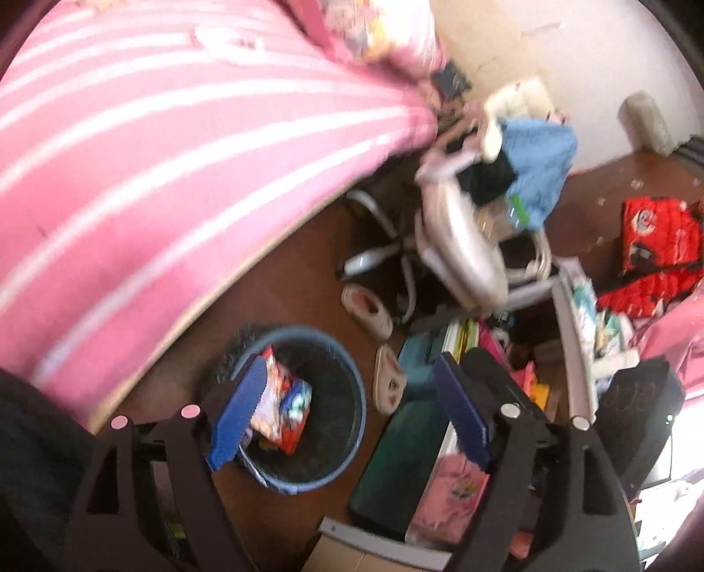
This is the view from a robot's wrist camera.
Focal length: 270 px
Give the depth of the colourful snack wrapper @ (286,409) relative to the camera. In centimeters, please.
48.2 cm
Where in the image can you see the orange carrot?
I don't see the orange carrot anywhere in the frame.
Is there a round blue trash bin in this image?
yep
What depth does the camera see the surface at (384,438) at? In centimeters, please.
85.4 cm
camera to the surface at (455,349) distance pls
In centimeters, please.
90.4 cm
